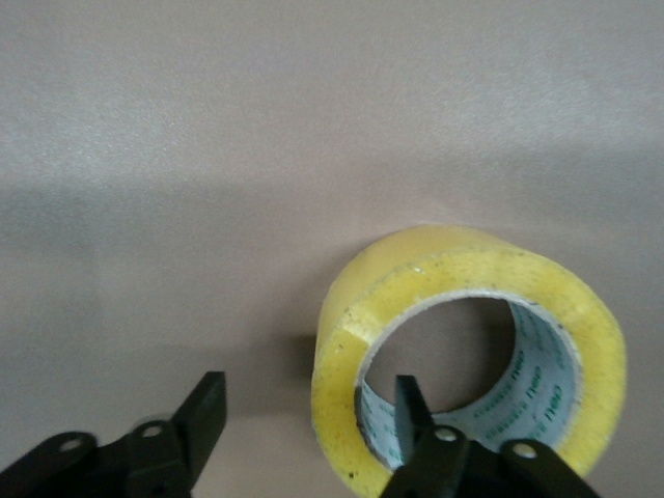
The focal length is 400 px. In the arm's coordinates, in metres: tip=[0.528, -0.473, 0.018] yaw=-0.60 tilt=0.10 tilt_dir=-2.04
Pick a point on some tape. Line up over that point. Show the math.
Tape: pixel (558, 393)
Where the gripper would land: (311, 384)
Offset right in the picture ≈ 0.090 m
Offset up in the picture ≈ 0.013 m (measured parallel to the ground, though from here the point appears below the landing spot)
Picture right, in the arm's axes = (cos(yaw), sin(yaw)) = (cos(-0.60), sin(-0.60)) = (0.825, -0.565)
Picture up, in the arm's axes = (-sin(yaw), cos(yaw)) = (0.565, 0.825)
Move = offset right · picture right + offset up · picture up = 0.090 · (0.825, -0.565) + 0.013 · (0.565, 0.825) = (0.082, -0.040) m
Goal = tip + move = (0.528, -0.473) + (0.082, -0.040) = (0.610, -0.513) m
Length of the move = √(0.082² + (-0.040)²) = 0.091 m
Already lined up (within 0.02 m)? 0.091 ≥ 0.02, so no
